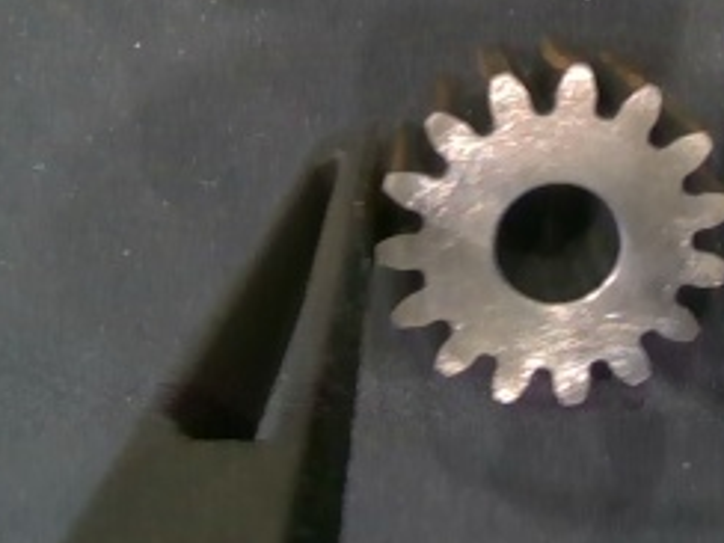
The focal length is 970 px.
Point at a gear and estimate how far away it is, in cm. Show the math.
Position in the image: (580, 152)
Opposite edges: (543, 370), (571, 65)
Span in pixels = sqrt((571 - 543)^2 + (370 - 65)^2) = 306 px
True span: about 4.0 cm
Depth = focal length * true span / span in pixels = 970 * 4.0 / 306 = 12.7 cm
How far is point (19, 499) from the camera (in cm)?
14.5
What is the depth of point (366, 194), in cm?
11.6
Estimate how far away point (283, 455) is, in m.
0.075
